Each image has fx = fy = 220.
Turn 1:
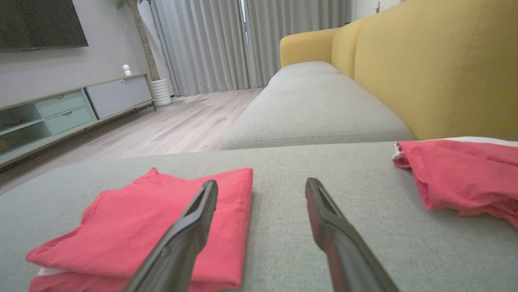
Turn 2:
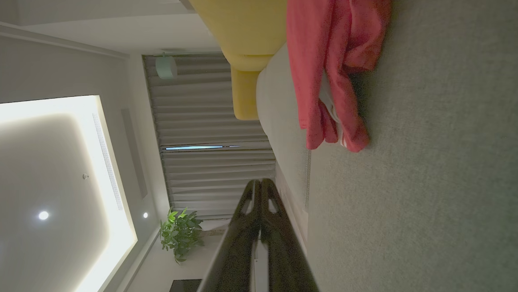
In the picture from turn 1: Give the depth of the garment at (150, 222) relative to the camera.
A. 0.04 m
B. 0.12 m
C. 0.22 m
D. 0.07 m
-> C
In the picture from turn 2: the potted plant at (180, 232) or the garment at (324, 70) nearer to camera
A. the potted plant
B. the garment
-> B
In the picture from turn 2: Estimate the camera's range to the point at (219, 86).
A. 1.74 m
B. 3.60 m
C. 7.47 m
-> B
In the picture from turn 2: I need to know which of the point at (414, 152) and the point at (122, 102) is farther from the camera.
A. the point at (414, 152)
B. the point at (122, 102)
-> B
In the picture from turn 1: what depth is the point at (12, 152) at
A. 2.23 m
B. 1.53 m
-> B
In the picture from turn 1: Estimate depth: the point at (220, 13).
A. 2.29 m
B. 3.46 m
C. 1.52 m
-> B
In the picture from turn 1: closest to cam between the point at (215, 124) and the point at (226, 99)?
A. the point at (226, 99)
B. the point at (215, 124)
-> B
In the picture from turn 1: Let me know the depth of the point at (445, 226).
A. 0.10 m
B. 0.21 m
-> B
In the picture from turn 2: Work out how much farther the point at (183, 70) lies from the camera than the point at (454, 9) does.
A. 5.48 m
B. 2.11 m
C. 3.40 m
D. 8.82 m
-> C
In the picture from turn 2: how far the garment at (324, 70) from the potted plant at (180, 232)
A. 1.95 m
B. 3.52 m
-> B
